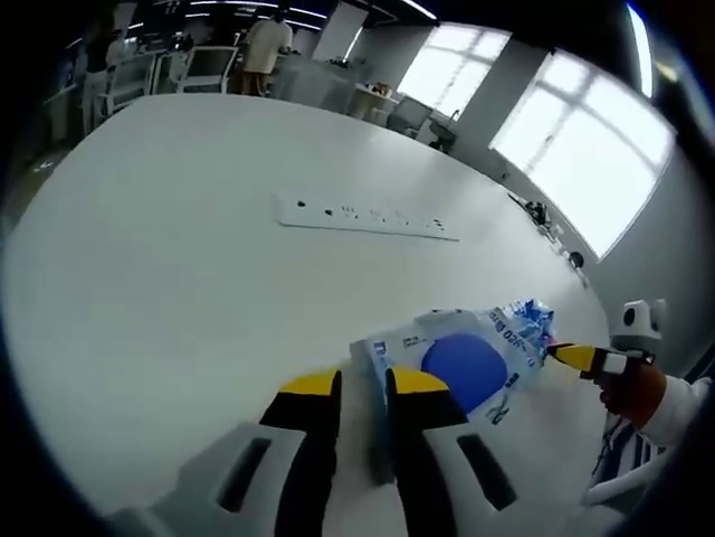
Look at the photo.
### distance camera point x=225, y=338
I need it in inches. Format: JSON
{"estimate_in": 5.3}

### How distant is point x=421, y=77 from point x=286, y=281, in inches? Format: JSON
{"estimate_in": 167.5}

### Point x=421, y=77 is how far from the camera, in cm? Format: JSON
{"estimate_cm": 289.5}

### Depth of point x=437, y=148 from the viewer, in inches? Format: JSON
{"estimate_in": 98.6}

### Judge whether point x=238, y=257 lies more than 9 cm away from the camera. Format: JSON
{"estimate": true}

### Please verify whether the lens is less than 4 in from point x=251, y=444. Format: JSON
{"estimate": true}

